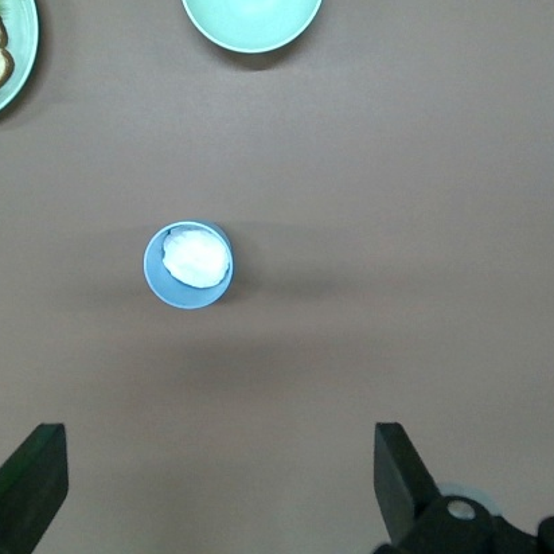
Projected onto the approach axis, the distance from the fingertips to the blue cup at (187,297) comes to 37.6 centimetres.
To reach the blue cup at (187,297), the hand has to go left.
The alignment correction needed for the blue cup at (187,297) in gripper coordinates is 6.1 centimetres left and 3.4 centimetres down.
